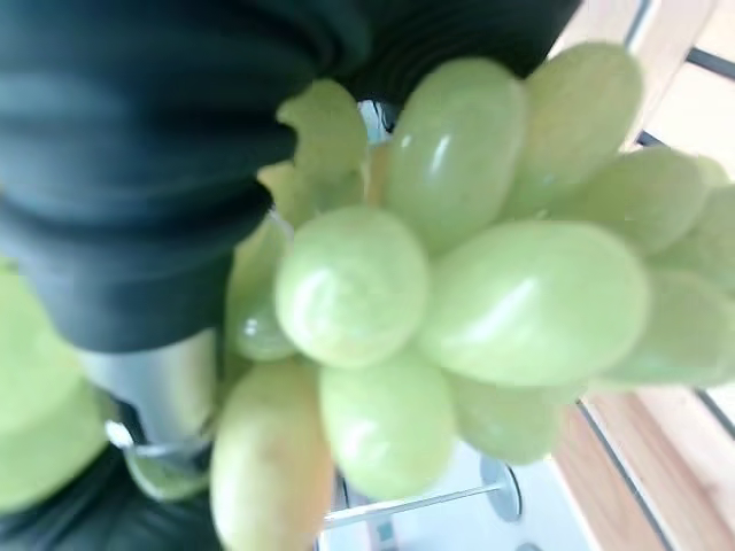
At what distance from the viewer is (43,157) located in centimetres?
4.1

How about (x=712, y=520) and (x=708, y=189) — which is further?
(x=712, y=520)

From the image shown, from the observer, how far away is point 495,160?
6.3cm

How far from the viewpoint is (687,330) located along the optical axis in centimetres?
6.1

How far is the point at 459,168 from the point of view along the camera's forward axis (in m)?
0.063

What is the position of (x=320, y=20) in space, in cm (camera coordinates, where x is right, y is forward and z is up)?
(-0.4, 4.7, 3.5)

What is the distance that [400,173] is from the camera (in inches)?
2.69

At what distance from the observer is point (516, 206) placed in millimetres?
72

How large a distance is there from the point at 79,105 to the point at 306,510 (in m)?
0.071

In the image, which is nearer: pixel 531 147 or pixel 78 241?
pixel 78 241

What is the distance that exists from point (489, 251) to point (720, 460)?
1.347ft

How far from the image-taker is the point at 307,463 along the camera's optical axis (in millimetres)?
69

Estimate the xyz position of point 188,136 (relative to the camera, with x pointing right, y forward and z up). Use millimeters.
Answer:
(-19, 44, 19)

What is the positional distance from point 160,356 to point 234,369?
0.016m

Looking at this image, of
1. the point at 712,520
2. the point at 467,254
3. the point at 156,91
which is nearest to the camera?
the point at 156,91

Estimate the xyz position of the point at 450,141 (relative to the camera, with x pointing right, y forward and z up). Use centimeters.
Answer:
(1.7, 6.1, 2.6)

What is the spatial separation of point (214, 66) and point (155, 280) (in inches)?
1.13

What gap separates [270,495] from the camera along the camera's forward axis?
0.219ft

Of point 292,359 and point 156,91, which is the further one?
point 292,359

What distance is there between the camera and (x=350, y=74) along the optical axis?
66mm

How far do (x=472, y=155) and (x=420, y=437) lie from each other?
0.050 metres

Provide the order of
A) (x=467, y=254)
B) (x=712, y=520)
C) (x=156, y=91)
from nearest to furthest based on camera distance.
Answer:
1. (x=156, y=91)
2. (x=467, y=254)
3. (x=712, y=520)

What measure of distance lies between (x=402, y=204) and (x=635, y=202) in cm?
4.3
